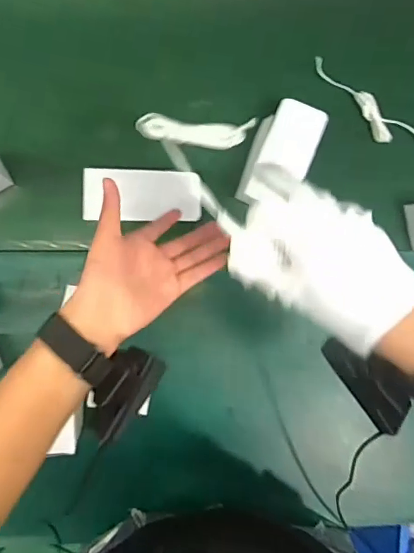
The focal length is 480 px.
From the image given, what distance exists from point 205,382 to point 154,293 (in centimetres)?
35.1

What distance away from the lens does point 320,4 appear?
0.656 meters

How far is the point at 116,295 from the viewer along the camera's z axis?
380 millimetres

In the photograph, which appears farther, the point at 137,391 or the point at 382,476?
the point at 382,476

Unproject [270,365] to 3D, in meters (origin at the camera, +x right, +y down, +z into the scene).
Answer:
(0.083, 0.115, 0.681)

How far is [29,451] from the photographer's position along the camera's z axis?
35.6 centimetres

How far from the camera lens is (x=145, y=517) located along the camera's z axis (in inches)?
22.73

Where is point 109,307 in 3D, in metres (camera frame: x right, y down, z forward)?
(-0.077, 0.022, 0.377)

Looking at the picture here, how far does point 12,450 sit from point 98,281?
0.130 meters

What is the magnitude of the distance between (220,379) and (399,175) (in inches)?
15.15

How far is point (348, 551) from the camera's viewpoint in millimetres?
588

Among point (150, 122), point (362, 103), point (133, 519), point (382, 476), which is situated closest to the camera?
point (150, 122)

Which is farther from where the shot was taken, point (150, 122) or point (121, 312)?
point (150, 122)

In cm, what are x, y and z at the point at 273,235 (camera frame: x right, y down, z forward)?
(4.7, -3.1, 34.8)

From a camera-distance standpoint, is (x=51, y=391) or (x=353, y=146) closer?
(x=51, y=391)

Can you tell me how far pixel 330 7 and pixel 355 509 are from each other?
798mm

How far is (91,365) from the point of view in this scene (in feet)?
1.226

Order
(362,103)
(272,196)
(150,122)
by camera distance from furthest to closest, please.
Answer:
(362,103) → (150,122) → (272,196)

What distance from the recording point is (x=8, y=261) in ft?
2.057

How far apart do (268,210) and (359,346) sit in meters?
0.109

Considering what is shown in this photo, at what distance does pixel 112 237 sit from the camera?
386mm

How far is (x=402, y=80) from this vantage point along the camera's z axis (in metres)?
0.709

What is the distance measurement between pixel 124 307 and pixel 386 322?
0.620 ft
